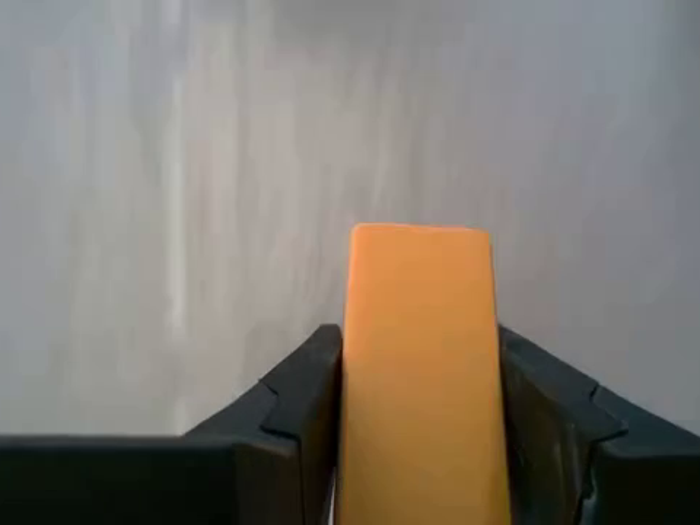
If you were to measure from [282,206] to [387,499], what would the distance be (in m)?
0.132

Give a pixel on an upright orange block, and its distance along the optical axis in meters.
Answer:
[420,363], 0.083 meters

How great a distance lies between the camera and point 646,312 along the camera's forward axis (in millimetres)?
183

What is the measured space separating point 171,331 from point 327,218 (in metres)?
0.076

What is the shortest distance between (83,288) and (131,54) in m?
0.097

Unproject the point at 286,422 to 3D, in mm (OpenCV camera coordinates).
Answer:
(-9, 22, 64)

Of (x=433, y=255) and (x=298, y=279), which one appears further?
(x=298, y=279)

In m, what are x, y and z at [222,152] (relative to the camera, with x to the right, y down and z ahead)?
(-0.051, -0.044, 0.189)

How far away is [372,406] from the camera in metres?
0.081

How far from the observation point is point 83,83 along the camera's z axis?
7.56 inches

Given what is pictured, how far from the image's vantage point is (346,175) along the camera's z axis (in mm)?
188

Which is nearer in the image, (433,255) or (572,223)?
(433,255)

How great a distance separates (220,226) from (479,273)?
124mm

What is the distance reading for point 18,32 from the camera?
194 millimetres

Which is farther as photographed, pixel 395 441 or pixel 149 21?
pixel 149 21

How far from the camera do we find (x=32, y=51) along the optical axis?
0.634ft

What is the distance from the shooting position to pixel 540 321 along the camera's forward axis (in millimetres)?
183

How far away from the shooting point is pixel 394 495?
0.247 feet
